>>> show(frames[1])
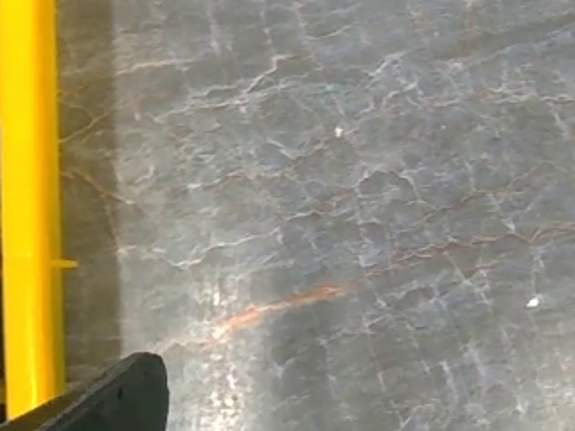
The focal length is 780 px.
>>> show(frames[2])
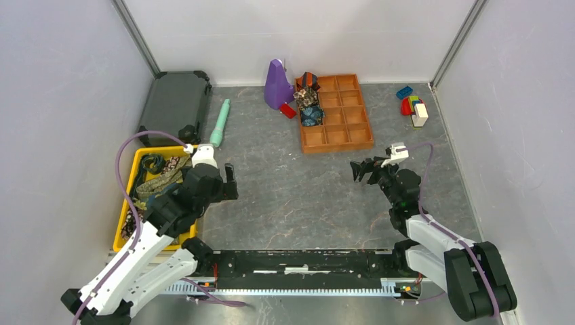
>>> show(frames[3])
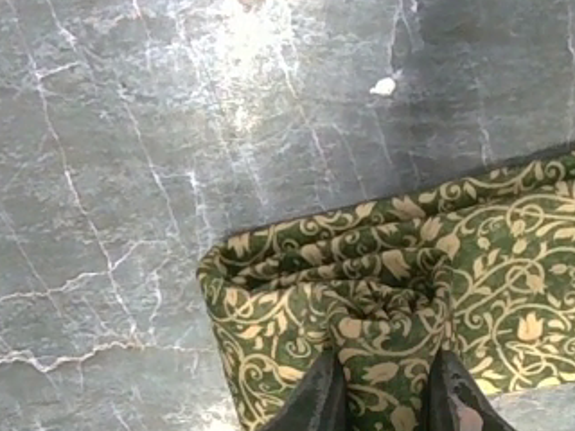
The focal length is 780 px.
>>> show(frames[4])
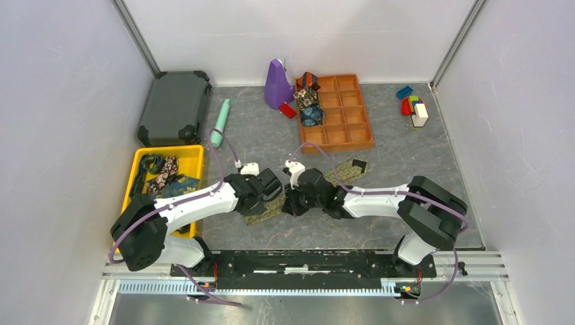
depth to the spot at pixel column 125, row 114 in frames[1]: 32.9 centimeters
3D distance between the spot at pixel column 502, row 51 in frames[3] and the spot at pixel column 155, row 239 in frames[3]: 8.4 centimeters
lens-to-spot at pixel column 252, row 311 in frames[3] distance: 15.2 centimeters
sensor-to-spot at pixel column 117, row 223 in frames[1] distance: 32.4 centimeters
